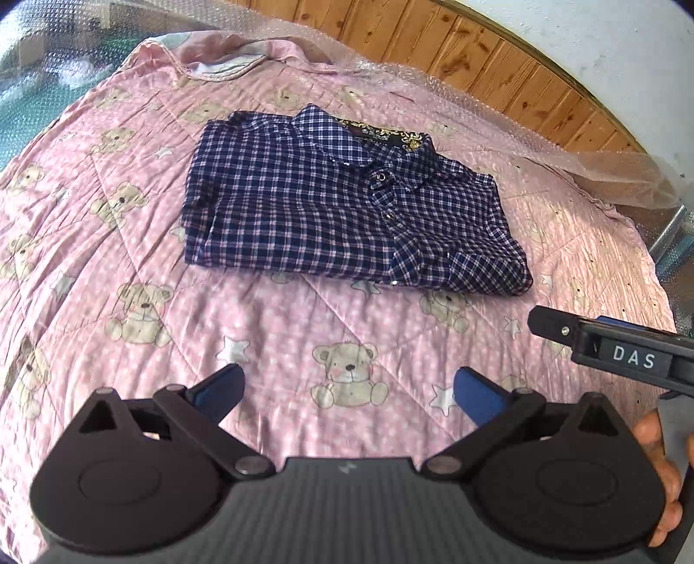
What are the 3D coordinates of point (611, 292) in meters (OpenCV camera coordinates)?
(0.511, -0.007, 0.480)

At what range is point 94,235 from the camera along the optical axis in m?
0.232

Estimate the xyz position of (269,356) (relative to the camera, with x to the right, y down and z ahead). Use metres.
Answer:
(-0.062, 0.047, 0.240)

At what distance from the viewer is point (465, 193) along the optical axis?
37.4cm

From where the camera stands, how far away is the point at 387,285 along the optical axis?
30.5 centimetres

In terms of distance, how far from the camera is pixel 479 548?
37mm

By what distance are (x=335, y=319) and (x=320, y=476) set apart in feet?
0.710

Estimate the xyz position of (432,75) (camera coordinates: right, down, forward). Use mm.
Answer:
(159, -423, 505)

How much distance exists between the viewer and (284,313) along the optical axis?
26.0 centimetres

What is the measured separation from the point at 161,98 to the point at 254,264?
1.122ft

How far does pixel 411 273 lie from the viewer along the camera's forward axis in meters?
0.287

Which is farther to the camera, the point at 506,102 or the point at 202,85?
the point at 506,102

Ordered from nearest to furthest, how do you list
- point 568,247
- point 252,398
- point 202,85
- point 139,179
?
point 252,398 → point 139,179 → point 202,85 → point 568,247

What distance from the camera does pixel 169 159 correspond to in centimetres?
30.0

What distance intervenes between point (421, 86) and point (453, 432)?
0.577 meters

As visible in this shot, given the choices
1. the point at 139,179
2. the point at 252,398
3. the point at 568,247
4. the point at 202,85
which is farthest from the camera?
the point at 568,247

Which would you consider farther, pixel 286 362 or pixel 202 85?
pixel 202 85

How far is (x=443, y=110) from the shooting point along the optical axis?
53.2cm

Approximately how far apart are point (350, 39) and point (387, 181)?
368mm

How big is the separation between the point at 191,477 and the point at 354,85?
24.02 inches

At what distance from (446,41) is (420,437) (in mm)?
629

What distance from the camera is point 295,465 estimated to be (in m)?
0.059

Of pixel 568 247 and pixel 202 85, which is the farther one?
pixel 568 247
